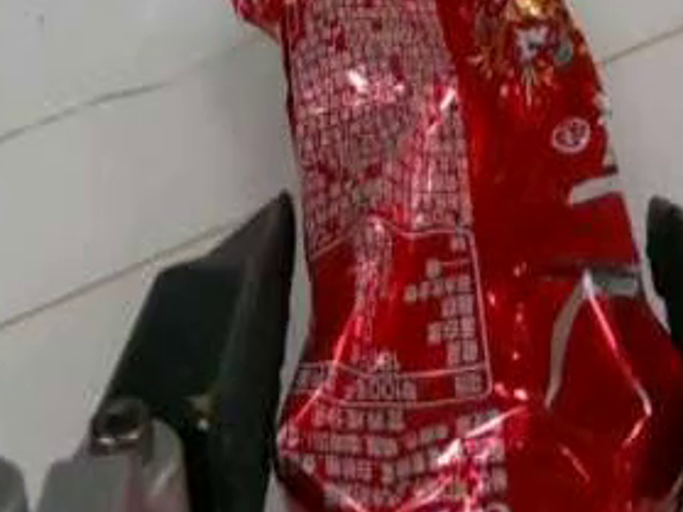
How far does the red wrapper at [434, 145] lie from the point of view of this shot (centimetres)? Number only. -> 11.6
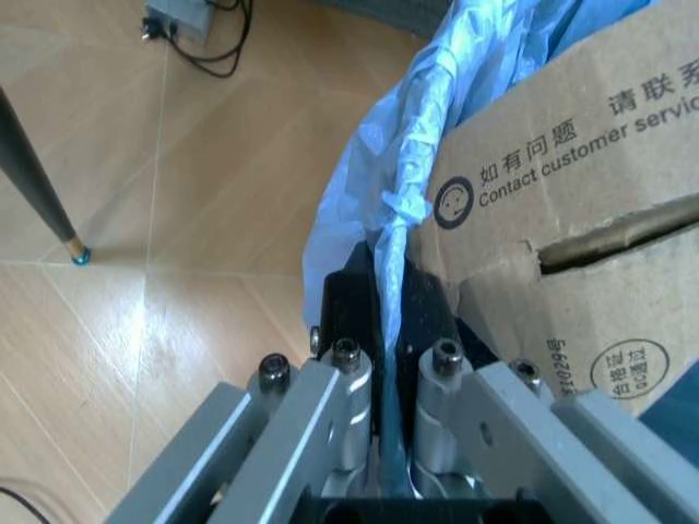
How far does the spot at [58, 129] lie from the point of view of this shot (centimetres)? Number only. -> 76.1
